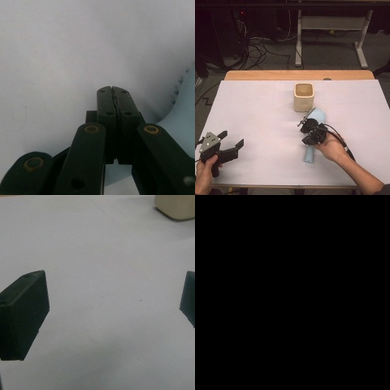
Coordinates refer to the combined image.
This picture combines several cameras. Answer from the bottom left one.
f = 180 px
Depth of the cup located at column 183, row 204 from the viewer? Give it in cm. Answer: 28.0 cm
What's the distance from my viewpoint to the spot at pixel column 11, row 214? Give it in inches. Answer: 11.5 in
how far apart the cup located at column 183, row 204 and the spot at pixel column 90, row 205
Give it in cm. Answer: 16.5 cm
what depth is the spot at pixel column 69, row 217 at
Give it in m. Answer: 0.296 m
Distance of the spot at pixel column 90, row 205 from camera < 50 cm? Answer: yes
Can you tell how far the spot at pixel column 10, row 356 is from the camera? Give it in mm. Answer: 75 mm
